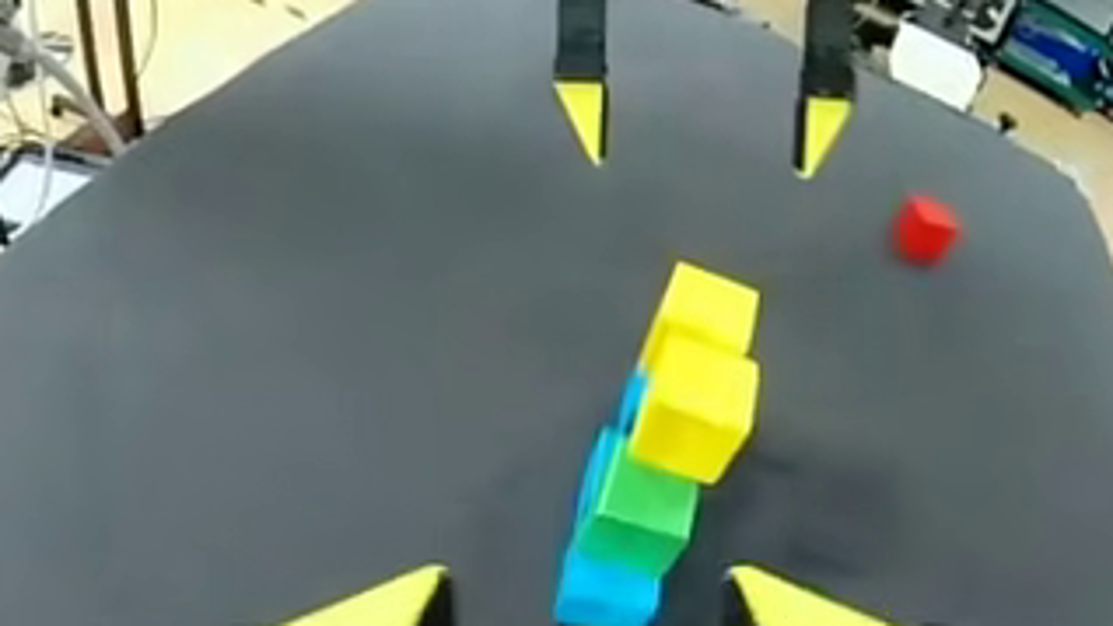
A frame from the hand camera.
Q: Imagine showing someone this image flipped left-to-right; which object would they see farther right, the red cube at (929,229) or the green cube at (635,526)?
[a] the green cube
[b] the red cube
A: [a] the green cube
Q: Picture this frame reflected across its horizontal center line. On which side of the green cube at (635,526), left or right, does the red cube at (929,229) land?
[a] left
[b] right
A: [b] right
